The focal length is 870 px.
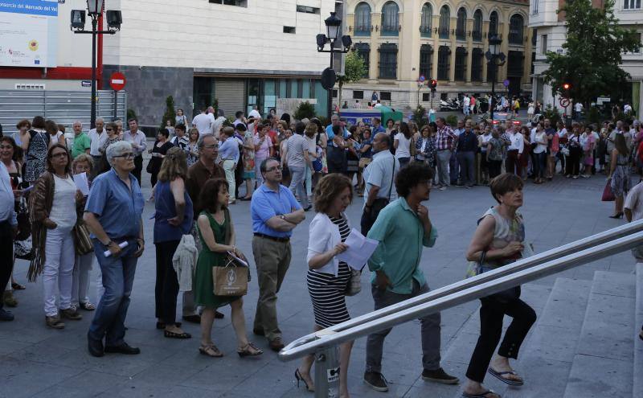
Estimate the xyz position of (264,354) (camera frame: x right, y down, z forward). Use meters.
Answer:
(-0.51, 1.37, 7.70)

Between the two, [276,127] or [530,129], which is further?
[530,129]

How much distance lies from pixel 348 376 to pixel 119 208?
8.01 feet

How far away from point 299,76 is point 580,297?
41.0 metres

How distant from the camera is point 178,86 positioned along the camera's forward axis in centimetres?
4100

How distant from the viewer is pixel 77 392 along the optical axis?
6652 mm

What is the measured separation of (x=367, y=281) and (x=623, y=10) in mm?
54798

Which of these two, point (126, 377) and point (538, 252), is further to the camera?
point (538, 252)

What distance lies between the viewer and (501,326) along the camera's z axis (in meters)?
6.23

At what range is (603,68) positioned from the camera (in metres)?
41.1

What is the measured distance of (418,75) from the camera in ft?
250

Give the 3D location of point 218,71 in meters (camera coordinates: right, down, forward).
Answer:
(-5.14, -6.32, 43.28)

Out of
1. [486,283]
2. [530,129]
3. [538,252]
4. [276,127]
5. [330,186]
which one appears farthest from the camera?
[530,129]

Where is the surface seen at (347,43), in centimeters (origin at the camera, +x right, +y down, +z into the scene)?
(84, -497, 2786)

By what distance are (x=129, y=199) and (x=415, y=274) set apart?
8.72ft

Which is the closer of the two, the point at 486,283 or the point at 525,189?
the point at 486,283

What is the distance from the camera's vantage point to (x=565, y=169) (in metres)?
25.8

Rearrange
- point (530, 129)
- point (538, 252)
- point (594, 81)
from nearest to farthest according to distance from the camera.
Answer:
1. point (538, 252)
2. point (530, 129)
3. point (594, 81)

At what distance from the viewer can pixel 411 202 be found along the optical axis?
659cm

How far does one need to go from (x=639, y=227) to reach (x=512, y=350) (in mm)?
2559

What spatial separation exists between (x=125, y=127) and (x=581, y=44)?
21.6 meters

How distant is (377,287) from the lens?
21.8ft

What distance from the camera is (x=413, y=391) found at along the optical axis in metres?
6.61
